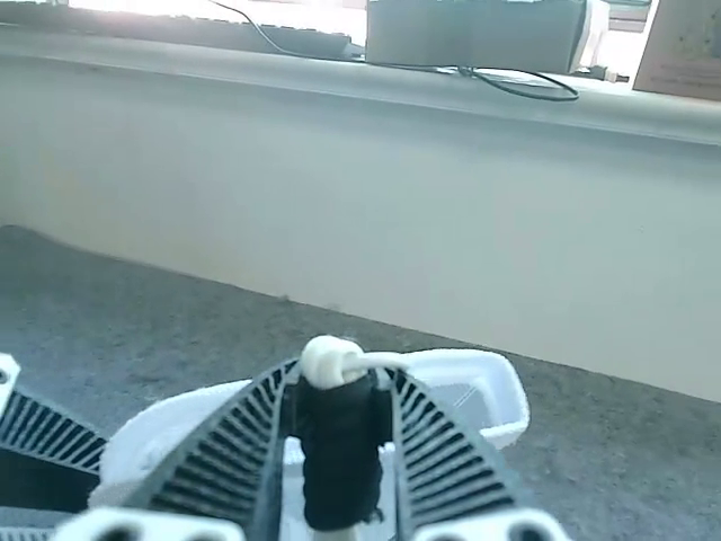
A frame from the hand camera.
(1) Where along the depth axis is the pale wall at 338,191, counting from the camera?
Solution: 536mm
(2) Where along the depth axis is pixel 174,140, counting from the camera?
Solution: 570mm
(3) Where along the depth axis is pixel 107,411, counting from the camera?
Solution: 416mm
